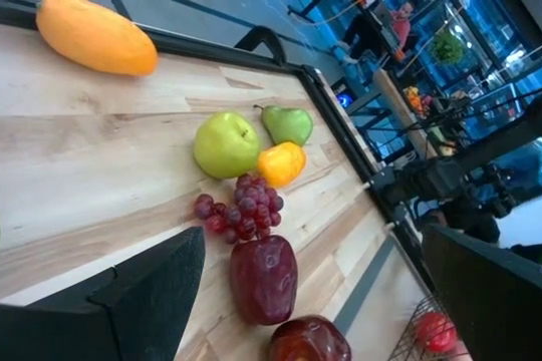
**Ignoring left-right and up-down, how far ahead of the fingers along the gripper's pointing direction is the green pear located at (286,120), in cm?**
42.3

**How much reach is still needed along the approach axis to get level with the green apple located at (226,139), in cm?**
25.8

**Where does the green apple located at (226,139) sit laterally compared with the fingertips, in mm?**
left 75

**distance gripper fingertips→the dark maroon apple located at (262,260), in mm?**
203

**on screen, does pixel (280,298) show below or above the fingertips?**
below

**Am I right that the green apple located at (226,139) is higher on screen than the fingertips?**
yes

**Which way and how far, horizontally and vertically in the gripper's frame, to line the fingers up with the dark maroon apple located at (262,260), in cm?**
left 3.1 and down 11.5

